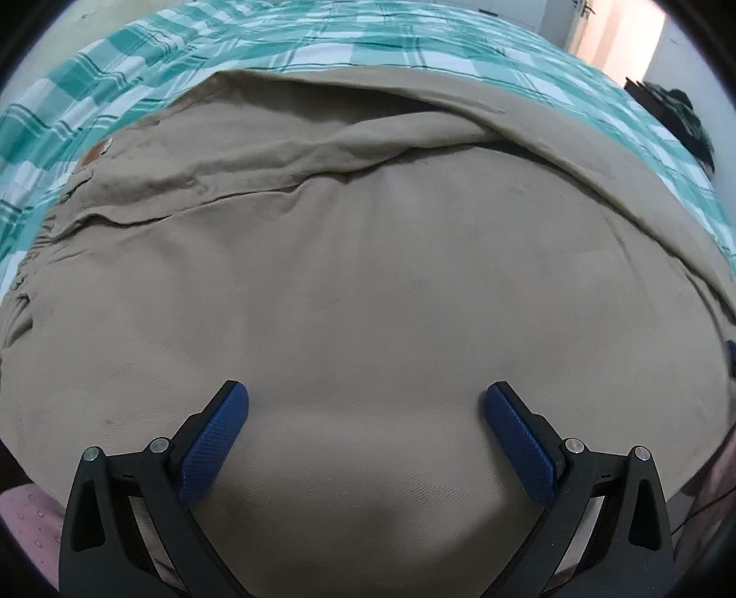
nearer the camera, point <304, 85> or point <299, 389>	point <299, 389>
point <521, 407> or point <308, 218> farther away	point <308, 218>
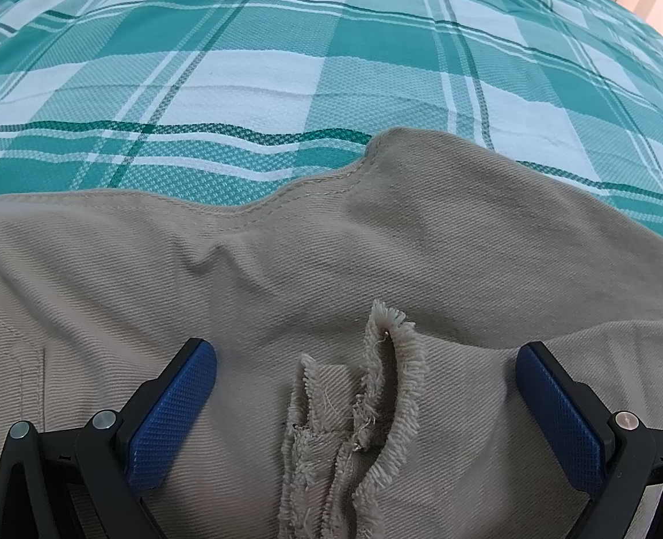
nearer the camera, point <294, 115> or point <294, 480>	point <294, 480>
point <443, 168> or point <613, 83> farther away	point <613, 83>
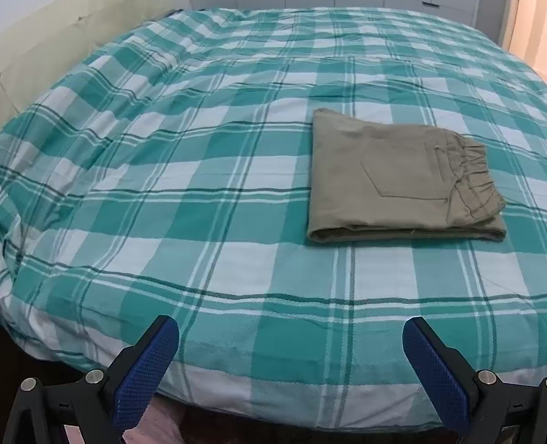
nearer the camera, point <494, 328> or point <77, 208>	point <494, 328>
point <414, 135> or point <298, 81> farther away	point <298, 81>
